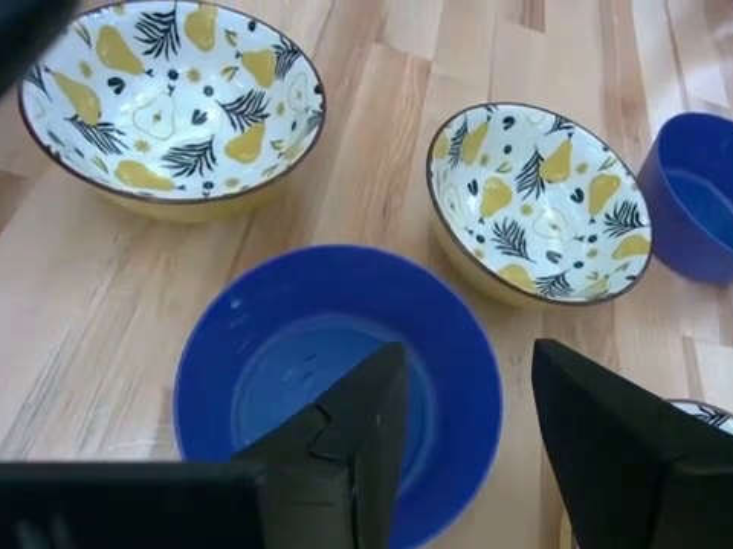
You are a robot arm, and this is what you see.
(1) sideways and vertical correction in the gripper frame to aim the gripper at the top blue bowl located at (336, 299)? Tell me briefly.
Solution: Move the gripper 2.1 inches left and 1.2 inches down.
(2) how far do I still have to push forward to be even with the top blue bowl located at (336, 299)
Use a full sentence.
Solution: The axial distance from the jaws to the top blue bowl located at (336, 299) is 4.5 inches.
